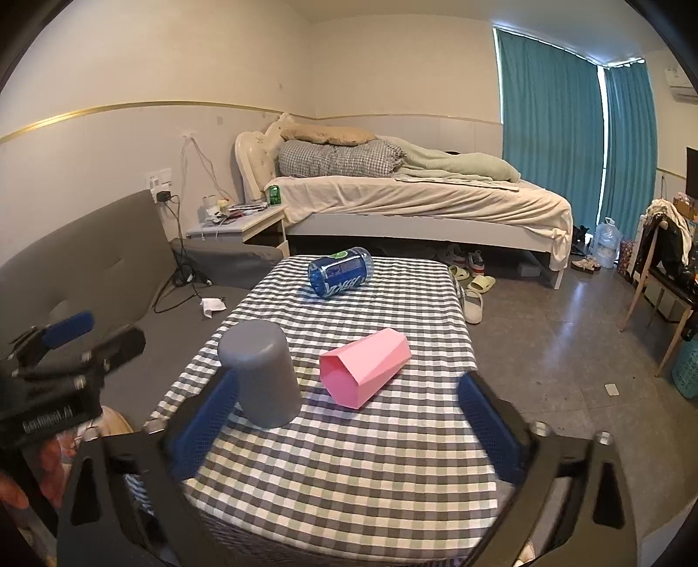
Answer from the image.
The scene depth at the surface at (488, 501) is 6 in.
The scene depth at the pink faceted cup at pixel (364, 367) is 10 in.
From the look of it, the bed at pixel (415, 205) is 56 in from the camera.
From the viewpoint of this photo, the surface at (526, 156) is 88 in away.
Of the pair the surface at (549, 171) and the surface at (243, 428), the one farther out is the surface at (549, 171).
The camera sees the surface at (355, 93) at a depth of 92 in.
